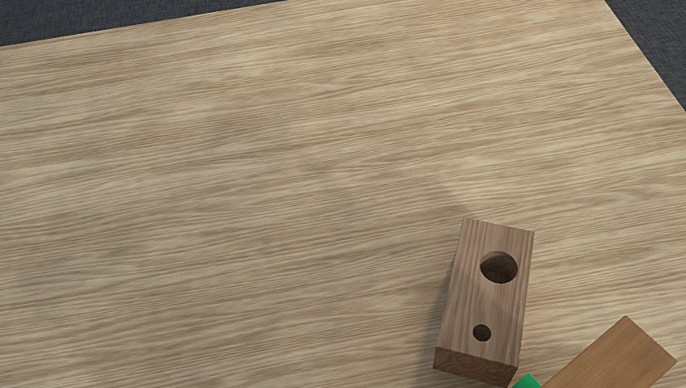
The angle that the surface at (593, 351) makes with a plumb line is 89°.
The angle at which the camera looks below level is 54°.
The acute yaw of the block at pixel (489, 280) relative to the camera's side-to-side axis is 73°.
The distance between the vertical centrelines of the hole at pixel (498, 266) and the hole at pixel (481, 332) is 49 mm.
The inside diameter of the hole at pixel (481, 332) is 11 mm.
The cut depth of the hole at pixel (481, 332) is 18 mm.
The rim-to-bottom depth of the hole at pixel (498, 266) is 32 mm.
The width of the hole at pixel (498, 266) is 25 mm.
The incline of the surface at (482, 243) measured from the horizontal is 0°.
